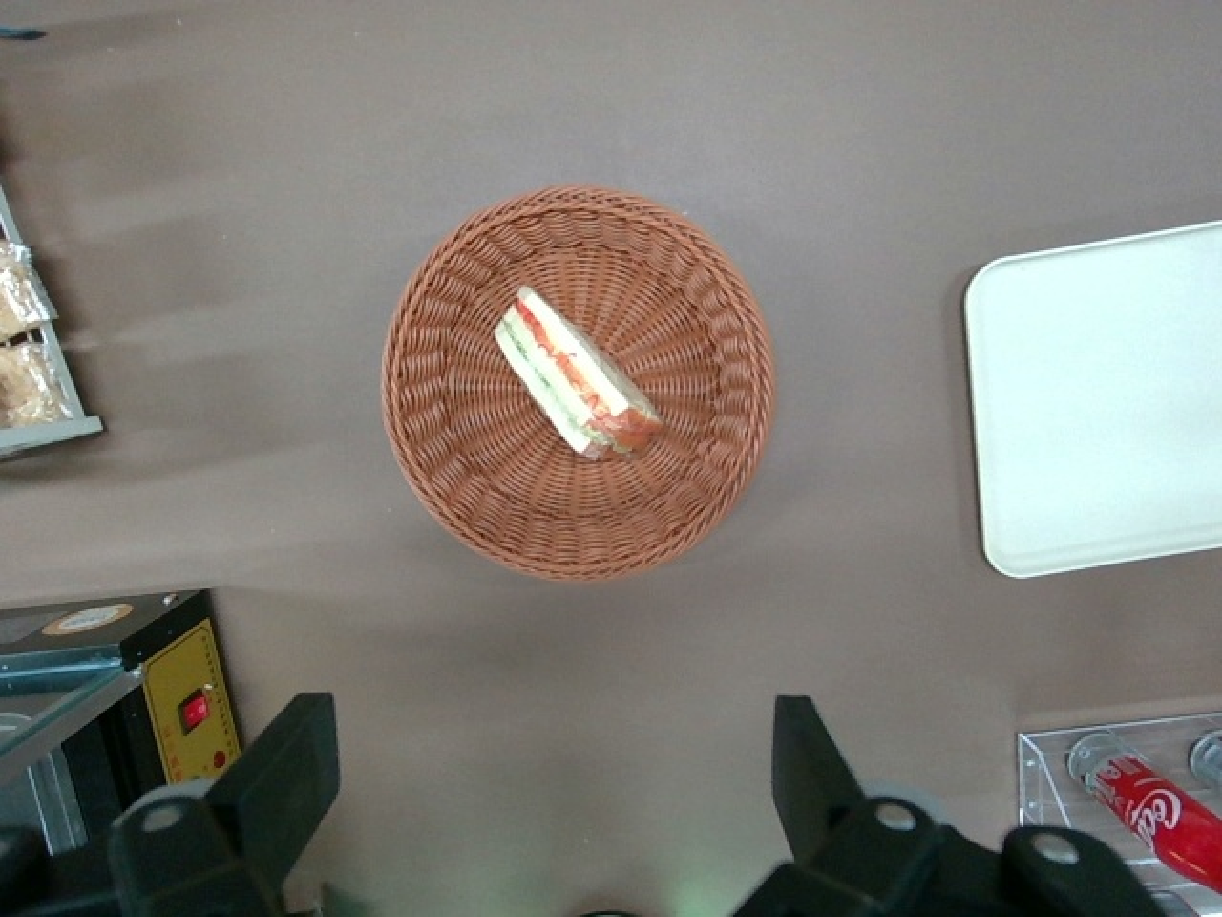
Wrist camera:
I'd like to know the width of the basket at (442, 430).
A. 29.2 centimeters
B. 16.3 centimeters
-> A.
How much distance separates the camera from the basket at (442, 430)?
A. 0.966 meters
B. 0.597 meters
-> B.
